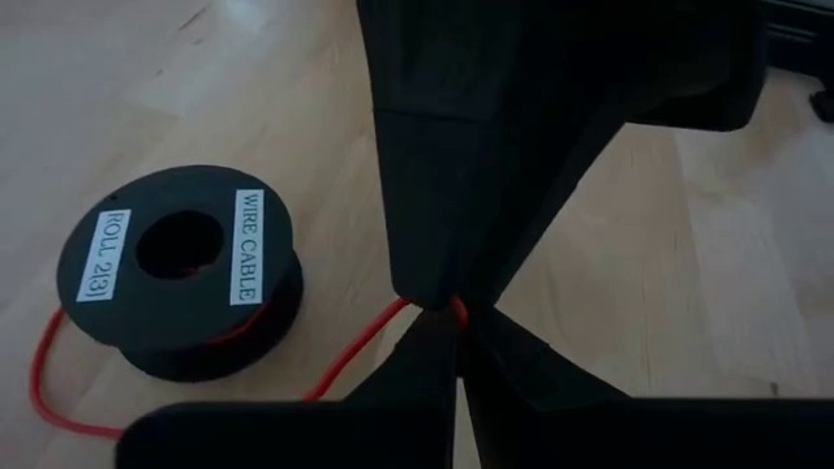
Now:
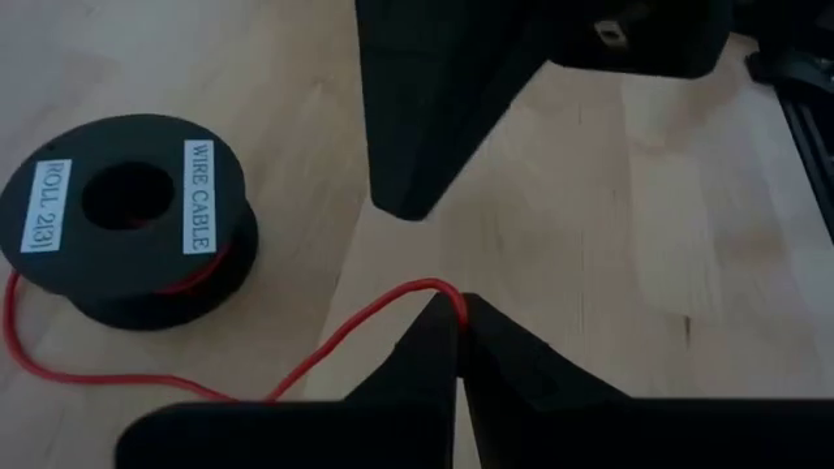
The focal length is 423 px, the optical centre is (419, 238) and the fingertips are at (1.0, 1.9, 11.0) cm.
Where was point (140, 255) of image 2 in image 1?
[188, 306]
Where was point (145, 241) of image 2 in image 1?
[193, 291]
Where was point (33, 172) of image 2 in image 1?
[95, 222]
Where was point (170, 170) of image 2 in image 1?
[221, 219]
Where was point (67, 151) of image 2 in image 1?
[127, 201]
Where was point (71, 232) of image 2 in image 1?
[124, 281]
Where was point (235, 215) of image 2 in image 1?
[281, 267]
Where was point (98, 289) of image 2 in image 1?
[145, 340]
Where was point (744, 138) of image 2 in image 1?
[818, 181]
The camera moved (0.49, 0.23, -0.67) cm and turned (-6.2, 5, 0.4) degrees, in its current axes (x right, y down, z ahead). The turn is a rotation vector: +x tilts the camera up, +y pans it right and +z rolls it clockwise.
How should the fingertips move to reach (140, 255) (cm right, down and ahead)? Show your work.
In image 1: (188, 306)
Lens distortion: small
Corrected for the turn = (188, 306) rotated by (6.2, -5, -0.4) degrees = (141, 264)
Parallax in y = 264 - 255 = 9 px, too small to triangulate
Estimated depth ≈ 12.1 cm
Right of the camera = (x - centre x) · depth / focal length = (140 - 419) · 12.1 / 423 = -8.0 cm
Down from the camera = (y - centre y) · depth / focal length = (255 - 238) · 12.1 / 423 = 0.5 cm
From the fingertips = (right, down, depth) - fingertips = (-8.0, 0.5, 12.1) - (1.0, 1.9, 11.0) = (-9.0, -1.4, 1.1) cm
Is that point where the fingertips would close? no
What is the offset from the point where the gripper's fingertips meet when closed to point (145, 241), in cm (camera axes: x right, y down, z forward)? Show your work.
In image 1: (193, 291)
Lens distortion: small
Corrected for the turn = (193, 291) rotated by (6.2, -5, -0.4) degrees = (145, 248)
Parallax in y = 248 - 241 = 7 px, too small to triangulate
Estimated depth ≈ 12.3 cm
Right of the camera = (x - centre x) · depth / focal length = (145 - 419) · 12.3 / 423 = -8.0 cm
Down from the camera = (y - centre y) · depth / focal length = (241 - 238) · 12.3 / 423 = 0.1 cm
From the fingertips = (right, down, depth) - fingertips = (-8.0, 0.1, 12.3) - (1.0, 1.9, 11.0) = (-9.0, -1.8, 1.3) cm
Is that point where the fingertips would close? no
